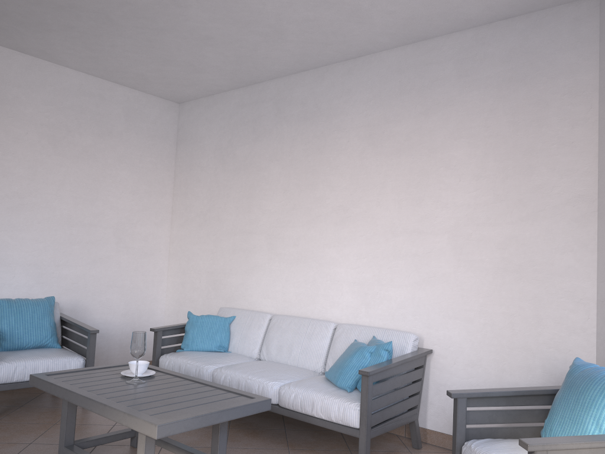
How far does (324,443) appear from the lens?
3514mm

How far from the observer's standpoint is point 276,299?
464cm

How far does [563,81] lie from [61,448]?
3670mm

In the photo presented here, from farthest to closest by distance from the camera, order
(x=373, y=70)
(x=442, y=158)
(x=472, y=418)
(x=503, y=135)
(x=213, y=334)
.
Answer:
(x=213, y=334), (x=373, y=70), (x=442, y=158), (x=503, y=135), (x=472, y=418)

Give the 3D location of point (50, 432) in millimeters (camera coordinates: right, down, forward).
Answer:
(-1663, 1355, 3459)

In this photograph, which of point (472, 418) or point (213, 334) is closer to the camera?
point (472, 418)

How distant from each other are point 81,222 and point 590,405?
4382 mm

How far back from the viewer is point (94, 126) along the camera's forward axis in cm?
506

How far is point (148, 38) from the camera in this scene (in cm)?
413

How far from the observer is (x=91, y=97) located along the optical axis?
5049mm

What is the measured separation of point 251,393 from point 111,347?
2.86 m

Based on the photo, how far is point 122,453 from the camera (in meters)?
3.15

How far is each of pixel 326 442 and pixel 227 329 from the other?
1.40m

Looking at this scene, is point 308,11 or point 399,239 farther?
point 399,239

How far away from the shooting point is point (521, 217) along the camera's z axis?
334 centimetres

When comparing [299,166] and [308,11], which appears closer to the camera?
[308,11]

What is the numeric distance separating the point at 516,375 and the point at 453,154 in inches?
59.7

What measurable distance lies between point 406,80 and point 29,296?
3.67 metres

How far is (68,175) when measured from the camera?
4871mm

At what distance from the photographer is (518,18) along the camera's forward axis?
3471mm

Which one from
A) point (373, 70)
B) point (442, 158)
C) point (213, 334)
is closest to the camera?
point (442, 158)

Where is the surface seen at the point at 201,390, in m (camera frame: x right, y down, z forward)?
(-0.56, 0.90, 2.89)

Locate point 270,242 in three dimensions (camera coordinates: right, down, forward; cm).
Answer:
(-29, 14, 475)
